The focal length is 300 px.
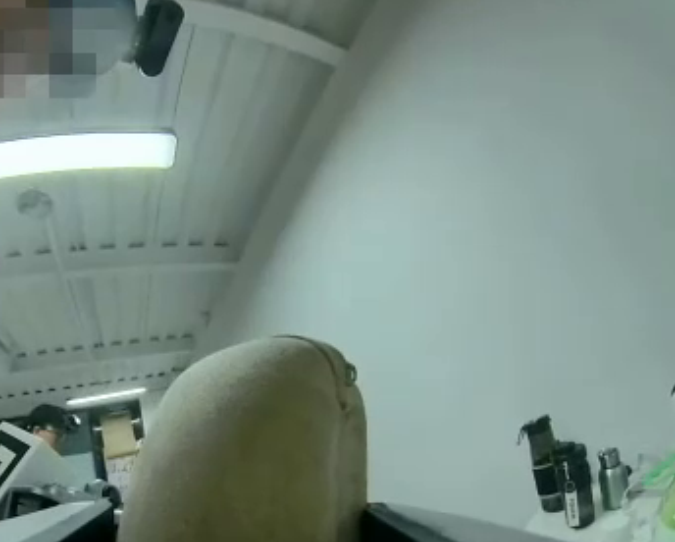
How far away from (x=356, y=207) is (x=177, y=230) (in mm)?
1446

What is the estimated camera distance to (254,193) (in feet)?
7.43

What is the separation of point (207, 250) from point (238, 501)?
8.600ft

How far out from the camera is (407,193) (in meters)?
1.31

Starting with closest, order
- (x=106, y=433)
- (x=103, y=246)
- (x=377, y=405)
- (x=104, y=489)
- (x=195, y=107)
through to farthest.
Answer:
(x=104, y=489) → (x=377, y=405) → (x=195, y=107) → (x=103, y=246) → (x=106, y=433)

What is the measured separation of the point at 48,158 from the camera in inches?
35.74

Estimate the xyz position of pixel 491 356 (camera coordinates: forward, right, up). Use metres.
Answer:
(1.012, 0.538, -0.257)

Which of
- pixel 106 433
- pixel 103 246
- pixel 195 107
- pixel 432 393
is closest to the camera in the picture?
pixel 432 393

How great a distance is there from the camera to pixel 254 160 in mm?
2029

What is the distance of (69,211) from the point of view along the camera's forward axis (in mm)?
1489

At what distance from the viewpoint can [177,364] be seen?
3831 mm

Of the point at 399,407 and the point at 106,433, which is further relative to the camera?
the point at 106,433

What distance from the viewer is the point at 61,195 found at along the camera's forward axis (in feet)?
4.56

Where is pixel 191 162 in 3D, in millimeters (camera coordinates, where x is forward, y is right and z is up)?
(1790, -874, 750)

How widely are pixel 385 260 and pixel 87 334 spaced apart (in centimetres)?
315.3

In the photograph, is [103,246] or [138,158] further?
[103,246]

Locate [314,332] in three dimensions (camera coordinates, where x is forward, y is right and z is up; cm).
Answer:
(173.1, -12.1, -35.4)

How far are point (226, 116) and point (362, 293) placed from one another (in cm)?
128.6

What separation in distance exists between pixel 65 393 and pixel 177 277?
3069mm

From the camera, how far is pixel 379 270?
1404 millimetres

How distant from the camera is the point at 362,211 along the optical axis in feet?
4.89

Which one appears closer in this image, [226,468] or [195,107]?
[226,468]

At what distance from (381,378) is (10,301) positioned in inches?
117.18
